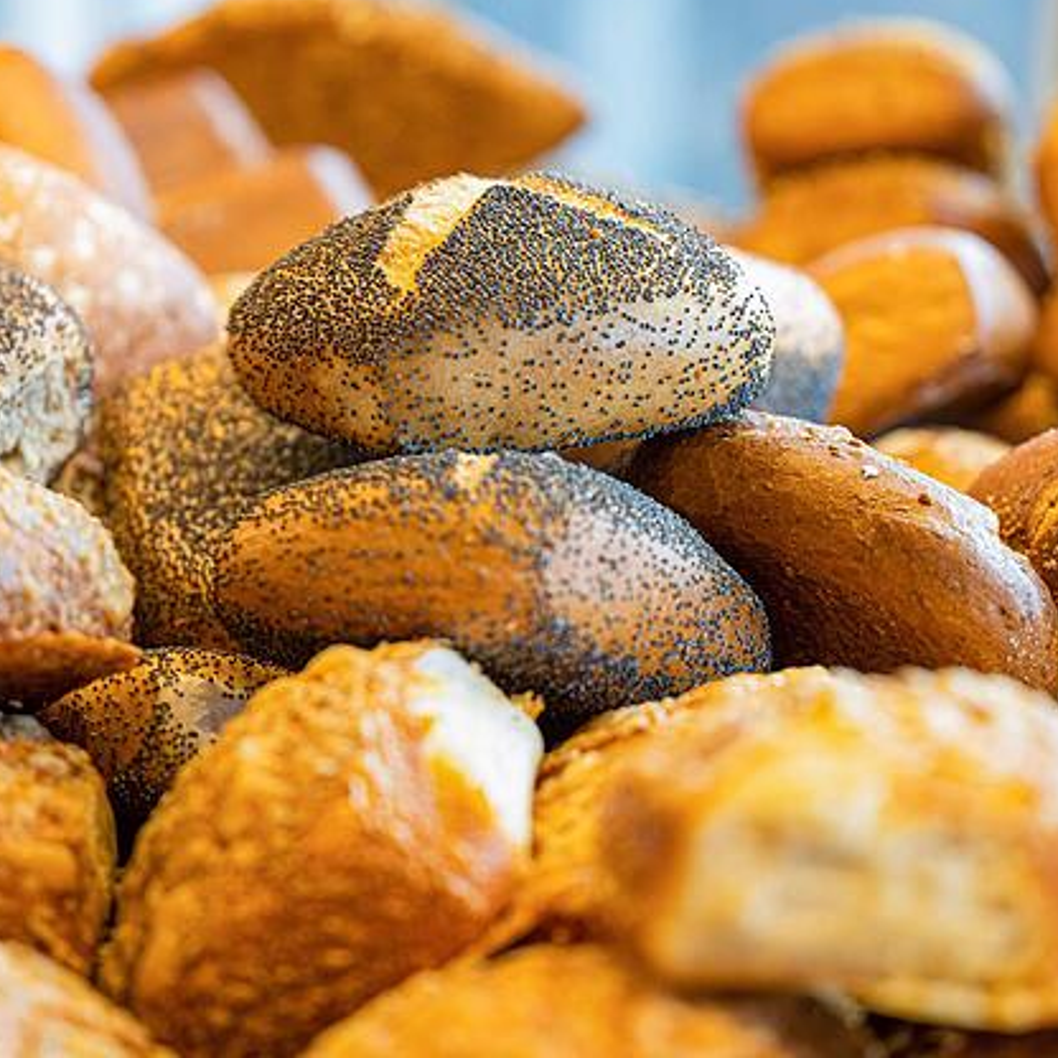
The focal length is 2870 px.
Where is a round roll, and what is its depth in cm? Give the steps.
Position in the image: (492, 576)
Edges: (227, 545), (766, 621)
Span in the image = √((766 - 227)² + (621 - 545)²) = 544 px
True span ≈ 10.4 cm
Distance from the camera = focal length · true span / span in the image = 2870 · 10.4 / 544 = 54.9 cm
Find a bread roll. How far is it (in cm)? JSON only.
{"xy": [919, 858], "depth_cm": 42.3}
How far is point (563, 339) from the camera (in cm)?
58.1
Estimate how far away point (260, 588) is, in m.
0.557
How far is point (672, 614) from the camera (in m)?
0.557
